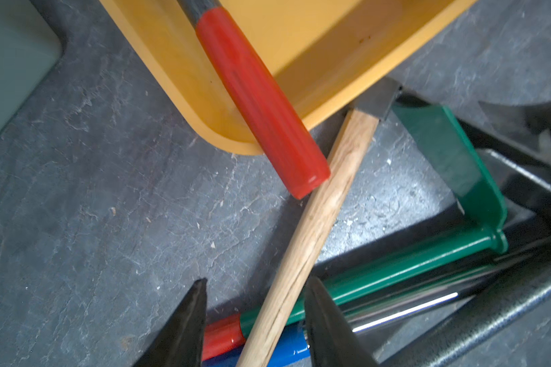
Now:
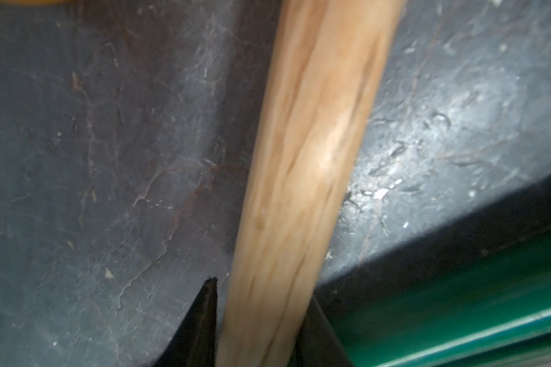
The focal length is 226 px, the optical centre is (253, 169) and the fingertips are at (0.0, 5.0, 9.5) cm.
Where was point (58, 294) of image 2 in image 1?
[177, 254]
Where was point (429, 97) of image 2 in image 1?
[368, 189]
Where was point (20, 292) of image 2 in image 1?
[153, 250]
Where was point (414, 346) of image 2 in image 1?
[356, 286]
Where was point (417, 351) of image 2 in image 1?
[358, 288]
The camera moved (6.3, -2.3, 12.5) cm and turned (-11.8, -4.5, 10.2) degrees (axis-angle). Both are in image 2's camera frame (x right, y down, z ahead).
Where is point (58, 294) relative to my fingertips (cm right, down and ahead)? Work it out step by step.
Same point in image 1: (177, 254)
Lens distortion: small
Without the rotation = (177, 254) rotated by (11.8, 4.5, -10.2) degrees = (211, 213)
Parallax in x = 211 − 58 = 153 px
Pixels from centre = 211 − 253 = -42 px
Depth = (focal length × move right − pixels from centre × move ahead) / parallax = (226 × 6.3 − (-42) × 12.5) / 153 = (1423.8 − (-525)) / 153 = 1948.8 / 153 = 12.7 cm
Right of the camera ≈ -11.0 cm
Down from the camera ≈ 6.6 cm
From the fingertips = (right, down, depth) − fingertips = (-11.0, 6.6, 12.7) − (0.0, 5.0, 9.5) = (-11.0, 1.6, 3.2) cm
Would the fingertips close on that exact spot? no
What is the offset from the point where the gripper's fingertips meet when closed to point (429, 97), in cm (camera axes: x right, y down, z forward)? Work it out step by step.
Same point in image 1: (368, 189)
Lens distortion: small
Without the rotation = (368, 189) rotated by (11.8, 4.5, -10.2) degrees = (391, 119)
Parallax in x = 391 − 429 = -38 px
Pixels from centre = 391 − 253 = 138 px
Depth = (focal length × move right − pixels from centre × move ahead) / parallax = (226 × 6.3 − 138 × 12.5) / (-38) = (1423.8 − 1725) / (-38) = -301.2 / (-38) = 7.9 cm
Right of the camera ≈ 6.2 cm
Down from the camera ≈ -2.3 cm
From the fingertips = (right, down, depth) − fingertips = (6.2, -2.3, 7.9) − (0.0, 5.0, 9.5) = (6.2, -7.3, -1.6) cm
Would the fingertips close on that exact spot? no
